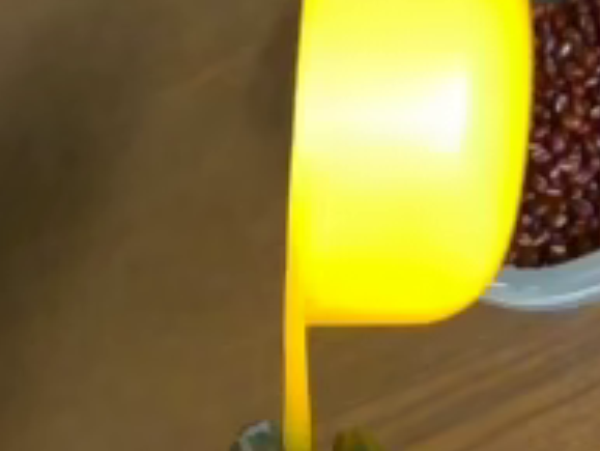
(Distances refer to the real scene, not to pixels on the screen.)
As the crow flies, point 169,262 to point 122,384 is 0.048 metres.
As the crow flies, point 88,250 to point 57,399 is 0.059 metres.
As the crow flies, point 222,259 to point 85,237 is 0.060 metres.
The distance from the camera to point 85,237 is 0.414 metres.
